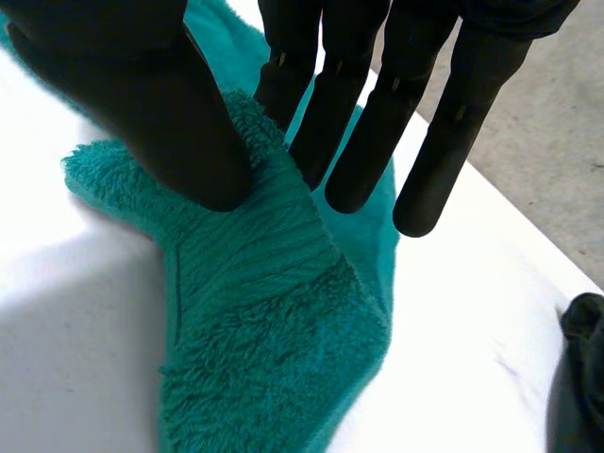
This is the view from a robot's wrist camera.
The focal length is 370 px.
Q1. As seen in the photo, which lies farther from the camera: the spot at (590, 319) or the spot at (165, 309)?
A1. The spot at (590, 319)

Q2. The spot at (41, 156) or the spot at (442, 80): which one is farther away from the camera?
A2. The spot at (442, 80)

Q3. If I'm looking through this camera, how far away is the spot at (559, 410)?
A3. 0.224 m

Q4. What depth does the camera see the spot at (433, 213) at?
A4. 0.119 m

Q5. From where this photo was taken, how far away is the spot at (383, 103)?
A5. 0.126 m

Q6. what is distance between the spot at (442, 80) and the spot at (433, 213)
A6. 0.510 m

